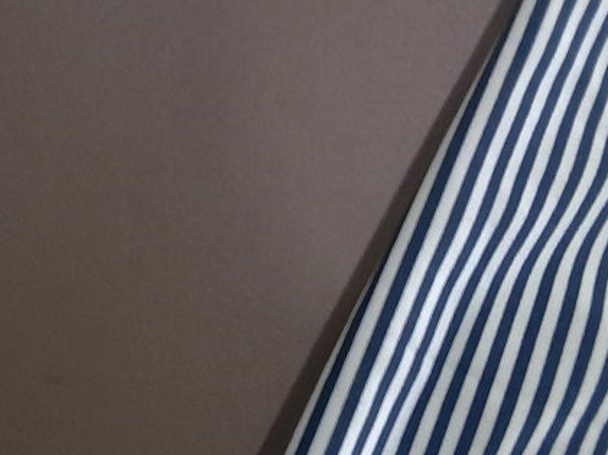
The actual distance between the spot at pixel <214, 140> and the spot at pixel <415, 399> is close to 3.1 inches.
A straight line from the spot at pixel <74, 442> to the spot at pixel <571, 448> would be 4.6 inches long.
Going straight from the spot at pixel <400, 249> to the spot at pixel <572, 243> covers 1.7 inches.
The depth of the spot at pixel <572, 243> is 6.7 inches.
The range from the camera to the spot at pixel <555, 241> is 6.7 inches.
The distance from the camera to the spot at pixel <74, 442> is 5.9 inches.
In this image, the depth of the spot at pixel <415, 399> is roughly 6.4 inches.
